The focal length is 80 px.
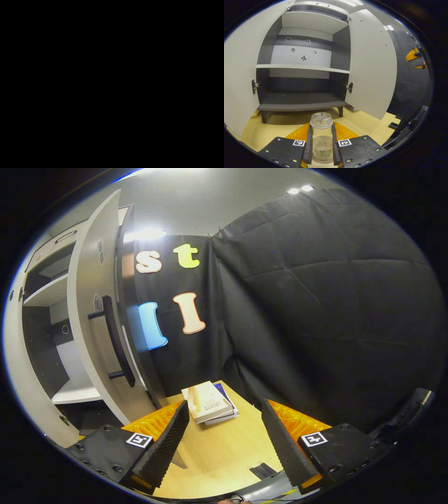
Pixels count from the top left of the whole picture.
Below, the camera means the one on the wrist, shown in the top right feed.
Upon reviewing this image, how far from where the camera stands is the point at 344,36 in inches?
18.11

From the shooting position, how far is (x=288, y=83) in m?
0.47

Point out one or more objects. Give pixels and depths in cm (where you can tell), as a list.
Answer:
- cabinet (303, 102): 35.6 cm
- orange coaster (343, 131): 10.2 cm
- bottle (321, 137)
- wooden tabletop (277, 126): 23.5 cm

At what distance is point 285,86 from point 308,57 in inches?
12.69

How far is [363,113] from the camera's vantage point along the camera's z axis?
549 millimetres

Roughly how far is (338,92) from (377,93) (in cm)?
29.8

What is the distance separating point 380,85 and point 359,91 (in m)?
0.13

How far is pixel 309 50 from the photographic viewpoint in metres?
0.53

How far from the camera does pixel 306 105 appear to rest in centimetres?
34.0

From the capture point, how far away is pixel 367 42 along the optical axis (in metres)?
0.31

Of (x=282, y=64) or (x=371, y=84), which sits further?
(x=371, y=84)

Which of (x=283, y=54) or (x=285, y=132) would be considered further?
(x=283, y=54)

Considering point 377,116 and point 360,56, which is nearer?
point 377,116

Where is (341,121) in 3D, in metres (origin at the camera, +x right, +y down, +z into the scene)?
(0.047, 0.268, 0.418)

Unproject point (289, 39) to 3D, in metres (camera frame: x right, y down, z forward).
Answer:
(-0.343, -0.419, 0.410)

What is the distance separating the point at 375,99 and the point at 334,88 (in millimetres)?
334

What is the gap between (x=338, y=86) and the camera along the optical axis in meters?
0.52

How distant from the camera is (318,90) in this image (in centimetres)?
61.5
